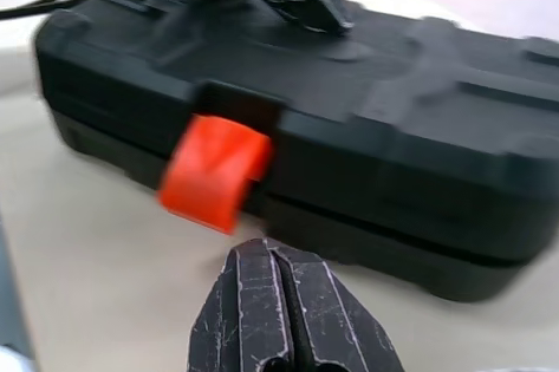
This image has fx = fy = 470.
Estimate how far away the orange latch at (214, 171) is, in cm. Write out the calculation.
Real size ≈ 3.7 cm
Endpoints: (191, 218), (238, 124)
Size in the image = √((238 − 191)² + (218 − 124)²) = 105 px
Distance from the camera = focal length × real size ÷ size in the image = 470 × 3.7 ÷ 105 = 16.6 cm
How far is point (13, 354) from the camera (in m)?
0.38
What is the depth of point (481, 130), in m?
0.16
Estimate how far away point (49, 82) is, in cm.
21.2
